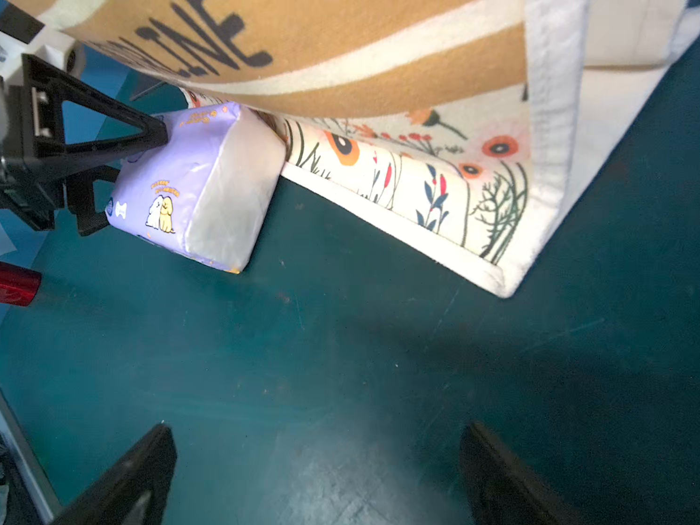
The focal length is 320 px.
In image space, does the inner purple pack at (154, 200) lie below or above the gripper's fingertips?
In the picture, the inner purple pack at (154, 200) is above the gripper's fingertips.

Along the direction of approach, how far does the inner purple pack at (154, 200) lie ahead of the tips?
Approximately 5.9 in.

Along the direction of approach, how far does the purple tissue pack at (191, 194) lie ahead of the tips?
Approximately 5.3 in.

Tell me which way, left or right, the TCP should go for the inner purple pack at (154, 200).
Hmm, left.

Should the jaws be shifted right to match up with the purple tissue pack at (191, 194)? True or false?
False.

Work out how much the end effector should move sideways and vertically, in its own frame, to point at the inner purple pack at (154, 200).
It's 4.3 in left and 1.3 in up.

